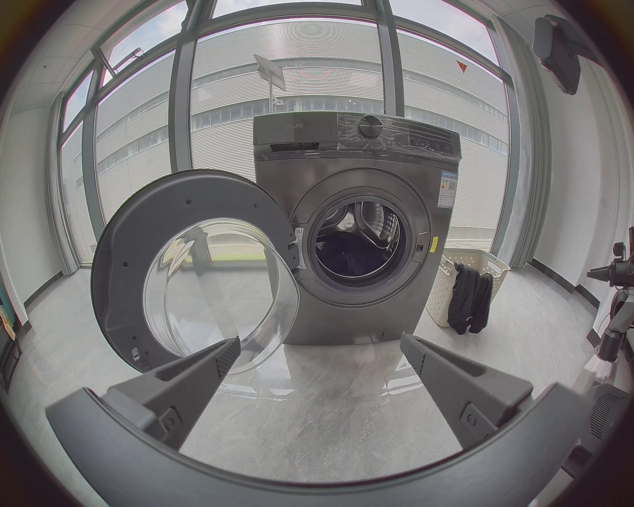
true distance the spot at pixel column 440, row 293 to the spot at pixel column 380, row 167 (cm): 69.2
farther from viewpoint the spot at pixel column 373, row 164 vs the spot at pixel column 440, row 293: spot at pixel column 440, row 293
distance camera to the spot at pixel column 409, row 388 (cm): 48.3
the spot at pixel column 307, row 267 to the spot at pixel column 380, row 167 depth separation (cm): 13.0
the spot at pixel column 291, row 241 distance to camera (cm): 42.6
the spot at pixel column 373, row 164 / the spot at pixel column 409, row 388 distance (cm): 75.8
